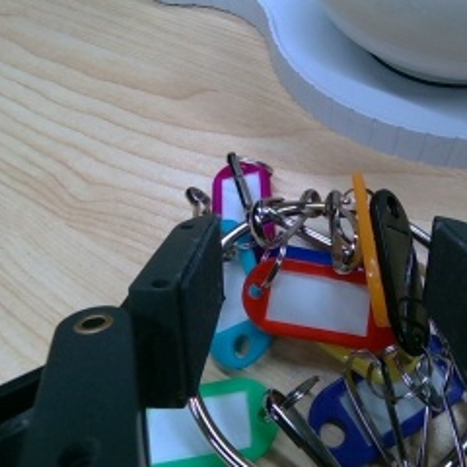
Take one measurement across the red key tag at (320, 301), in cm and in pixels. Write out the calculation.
Actual size ≈ 2.0 cm
Opposite edges: (314, 339), (327, 266)
Size in the image = √((327 - 314)² + (339 - 266)²) = 74 px
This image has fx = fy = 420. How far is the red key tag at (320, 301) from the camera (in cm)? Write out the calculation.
Depth = focal length · actual size / size in the image = 420 · 2.0 / 74 = 11.4 cm
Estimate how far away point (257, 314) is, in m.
0.12
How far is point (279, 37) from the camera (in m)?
0.18
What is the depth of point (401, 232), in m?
0.12
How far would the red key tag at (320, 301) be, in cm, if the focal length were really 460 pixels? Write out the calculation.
Depth = focal length · actual size / size in the image = 460 · 2.0 / 74 = 12.4 cm
